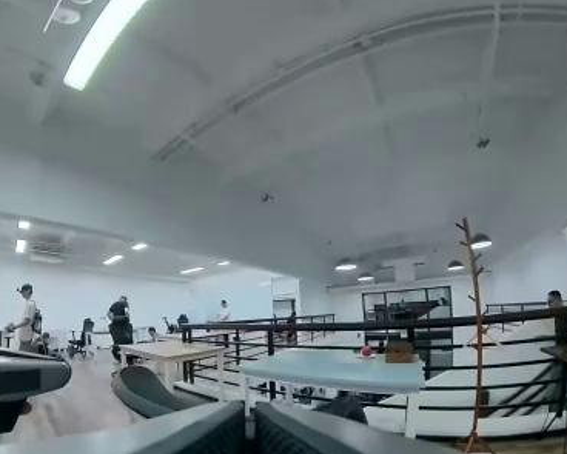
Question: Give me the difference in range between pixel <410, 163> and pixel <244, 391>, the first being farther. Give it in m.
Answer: Roughly 3.09 meters.

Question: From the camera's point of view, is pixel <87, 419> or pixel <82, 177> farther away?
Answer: Pixel <82, 177> is further away.

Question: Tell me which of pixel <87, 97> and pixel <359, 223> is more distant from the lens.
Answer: Pixel <359, 223> lies farther out.

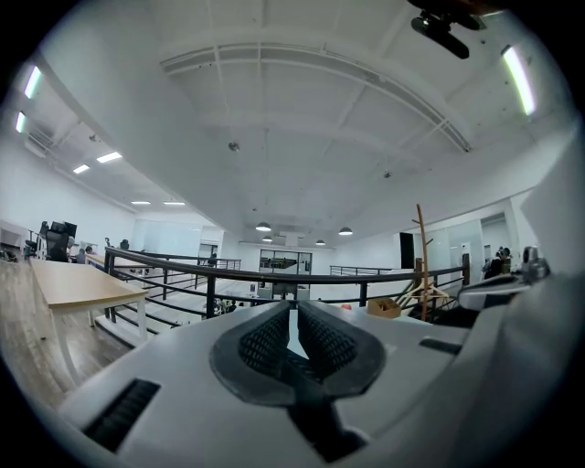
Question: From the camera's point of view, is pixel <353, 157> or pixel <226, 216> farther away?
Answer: Pixel <226, 216> is further away.

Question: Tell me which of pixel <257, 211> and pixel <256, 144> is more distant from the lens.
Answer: Pixel <257, 211> lies farther out.

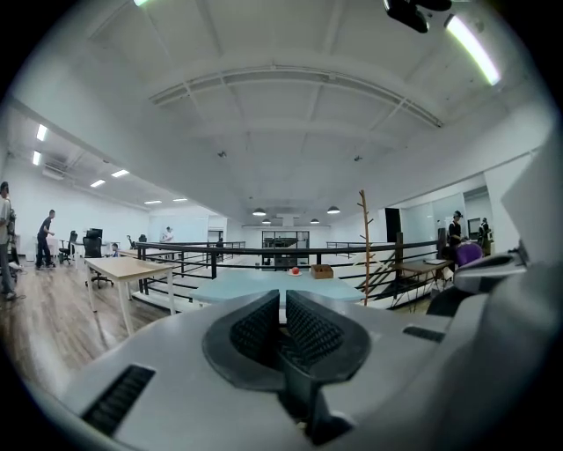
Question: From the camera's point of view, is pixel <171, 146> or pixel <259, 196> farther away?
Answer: Pixel <259, 196> is further away.

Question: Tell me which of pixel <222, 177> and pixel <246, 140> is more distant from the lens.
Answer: Pixel <222, 177> lies farther out.

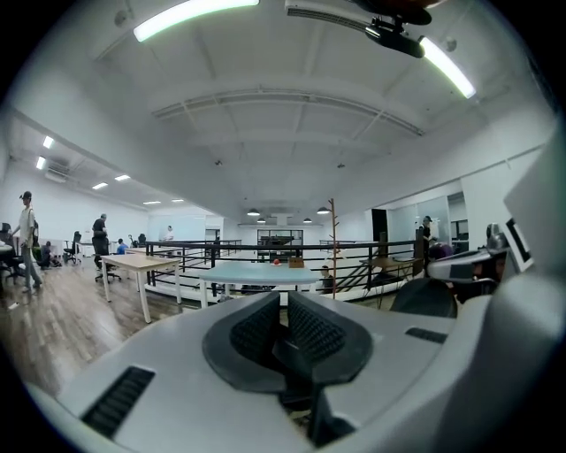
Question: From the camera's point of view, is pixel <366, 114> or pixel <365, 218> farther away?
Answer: Pixel <365, 218> is further away.

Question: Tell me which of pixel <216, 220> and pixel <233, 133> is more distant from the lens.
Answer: Pixel <216, 220> lies farther out.

